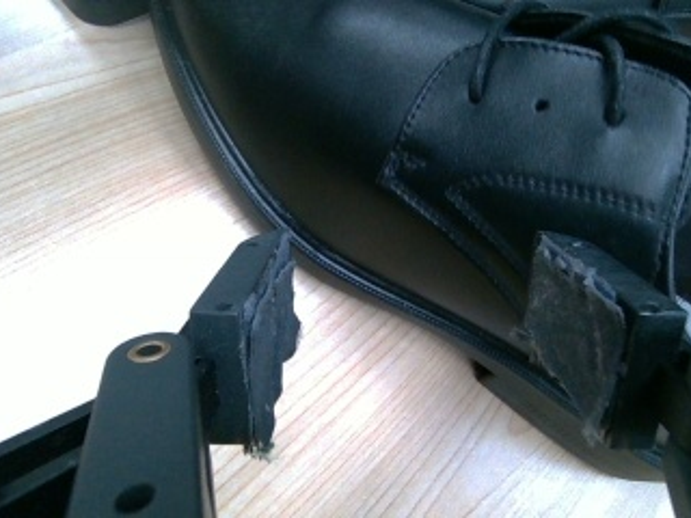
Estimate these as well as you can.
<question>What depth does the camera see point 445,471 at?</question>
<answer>I'd say 0.16 m.</answer>
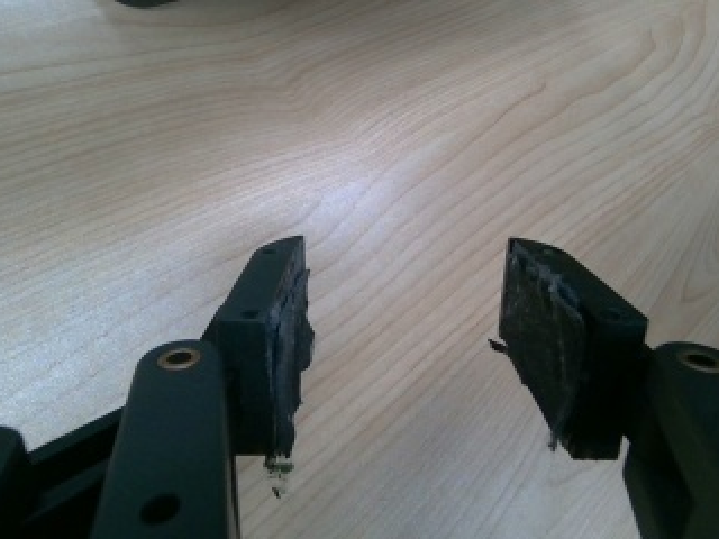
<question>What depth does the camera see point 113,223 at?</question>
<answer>I'd say 0.15 m.</answer>
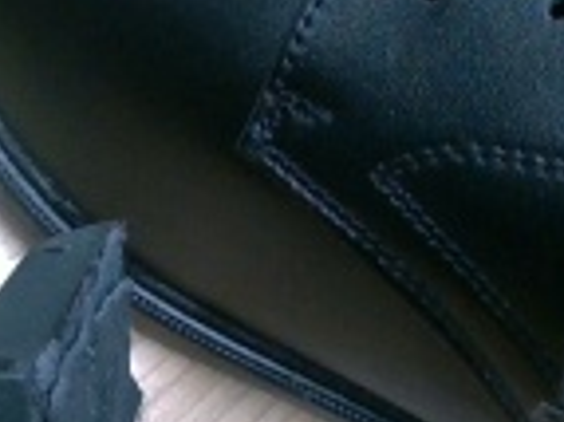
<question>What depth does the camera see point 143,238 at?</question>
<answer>I'd say 0.15 m.</answer>
